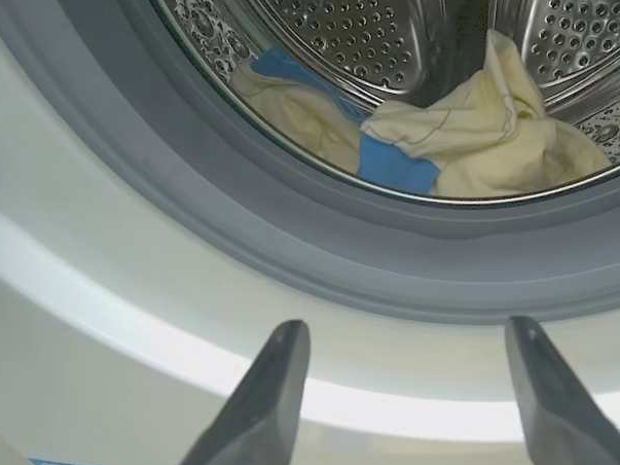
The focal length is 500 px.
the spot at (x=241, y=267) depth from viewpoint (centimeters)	24
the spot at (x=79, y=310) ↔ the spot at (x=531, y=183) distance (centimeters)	27
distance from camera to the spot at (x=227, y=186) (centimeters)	23
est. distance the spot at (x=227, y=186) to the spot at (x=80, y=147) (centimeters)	6
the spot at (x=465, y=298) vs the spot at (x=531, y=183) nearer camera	spot at (x=465, y=298)
